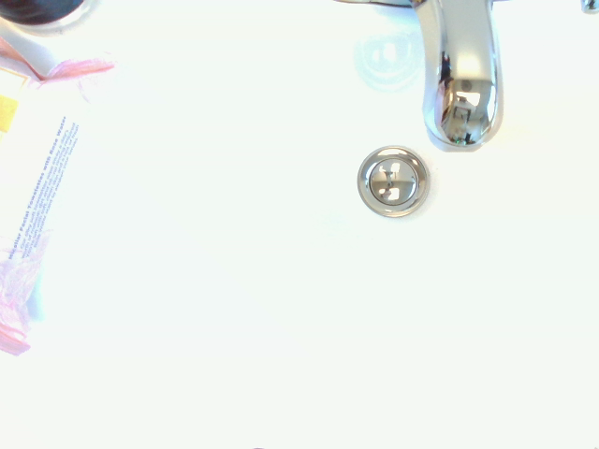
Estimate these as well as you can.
A string stretched from the spot at 104,165 to the round metal drain at pixel 393,181 would measure 22.9 centimetres.
The camera's distance to the round metal drain at pixel 393,181 comes out to 43.9 centimetres.
The pink wipes packet at pixel 36,186 has a depth from the camera of 45.5 centimetres.
The spot at 560,339 sits 43.6 centimetres from the camera.
From the lens, the spot at 20,169 is about 45.5 centimetres away.
Judging by eye, the spot at 534,72 is 44.4 centimetres from the camera.
In camera coordinates, the spot at 439,334 has a depth of 44.0 centimetres.
